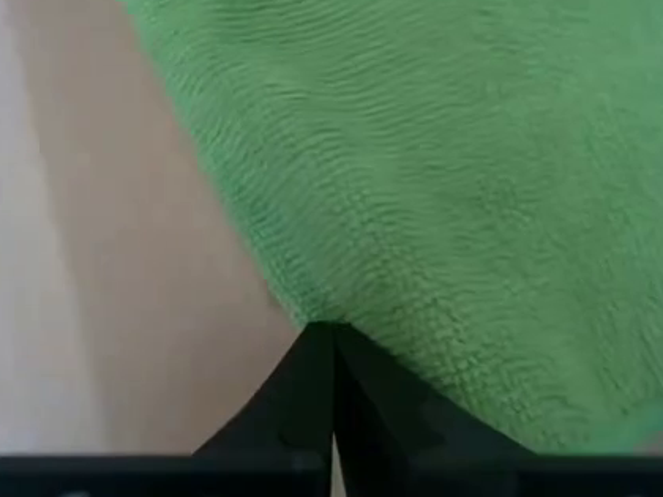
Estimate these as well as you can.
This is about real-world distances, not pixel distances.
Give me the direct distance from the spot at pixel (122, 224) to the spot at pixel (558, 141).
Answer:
99 mm
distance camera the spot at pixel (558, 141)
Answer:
112 mm from the camera.
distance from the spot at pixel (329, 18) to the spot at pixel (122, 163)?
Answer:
It's about 59 mm.
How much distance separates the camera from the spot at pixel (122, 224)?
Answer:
119 mm.
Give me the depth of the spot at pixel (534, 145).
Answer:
112 mm from the camera.
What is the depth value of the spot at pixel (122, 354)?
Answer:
116 mm.
